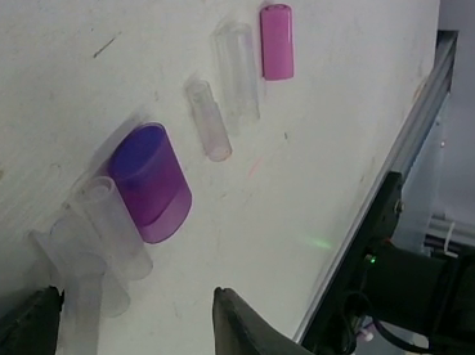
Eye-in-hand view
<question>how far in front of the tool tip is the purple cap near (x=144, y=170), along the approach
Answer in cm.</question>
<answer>3.0</answer>
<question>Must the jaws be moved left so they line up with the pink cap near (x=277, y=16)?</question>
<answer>no</answer>
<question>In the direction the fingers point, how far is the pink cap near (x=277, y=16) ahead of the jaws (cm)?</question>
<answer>11.9</answer>
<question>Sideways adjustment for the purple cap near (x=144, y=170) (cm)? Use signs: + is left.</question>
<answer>-0.1</answer>
